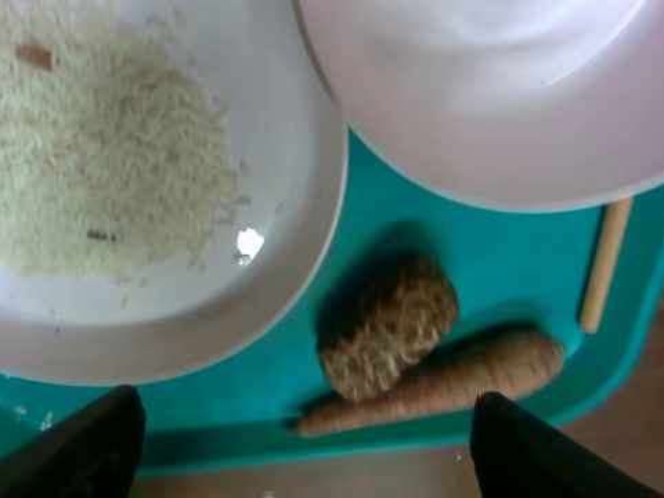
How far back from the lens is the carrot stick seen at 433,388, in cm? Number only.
19
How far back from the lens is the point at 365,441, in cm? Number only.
21
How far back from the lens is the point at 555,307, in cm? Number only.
20
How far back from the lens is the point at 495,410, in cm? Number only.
9
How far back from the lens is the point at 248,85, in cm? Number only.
14
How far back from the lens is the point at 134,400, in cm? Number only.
9
